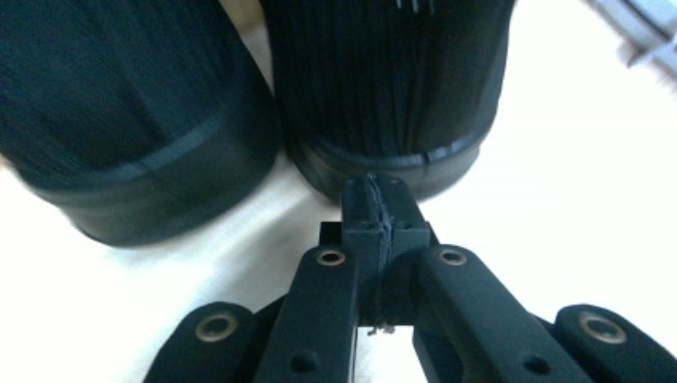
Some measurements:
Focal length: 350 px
**how much deeper in the frame is the spot at pixel (521, 115) than the spot at pixel (198, 209)**
About 2.8 cm.

**Can you tell how far the spot at pixel (170, 304) is from the camera?**
About 12.9 cm.

**Range to the spot at pixel (631, 98)?**
About 16.0 cm.

**From the camera, how far is the spot at pixel (272, 171)?**
About 14.6 cm.

**Tell me how far into the scene the spot at pixel (101, 248) sits, measured from the camera.**
About 13.4 cm.

**So how far away from us is the spot at pixel (545, 205) in this picture?**
About 14.4 cm.

**How far are the spot at pixel (272, 171) and the spot at pixel (521, 115) from each other?**
About 11.4 cm.

